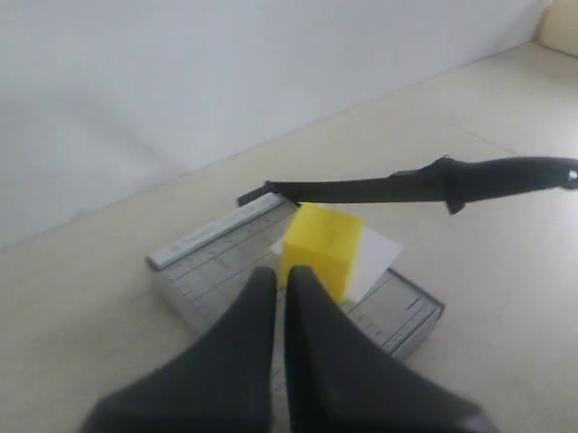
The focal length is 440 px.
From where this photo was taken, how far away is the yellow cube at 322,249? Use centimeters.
The yellow cube at 322,249 sits about 37.9 cm away.
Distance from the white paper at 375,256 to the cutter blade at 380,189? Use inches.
It comes to 3.4 in.
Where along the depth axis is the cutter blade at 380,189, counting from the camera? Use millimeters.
I'd say 405 mm.
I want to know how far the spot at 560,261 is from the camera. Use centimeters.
51.0 cm, roughly.
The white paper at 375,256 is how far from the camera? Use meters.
Its depth is about 0.458 m.
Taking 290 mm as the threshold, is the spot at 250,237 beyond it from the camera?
yes
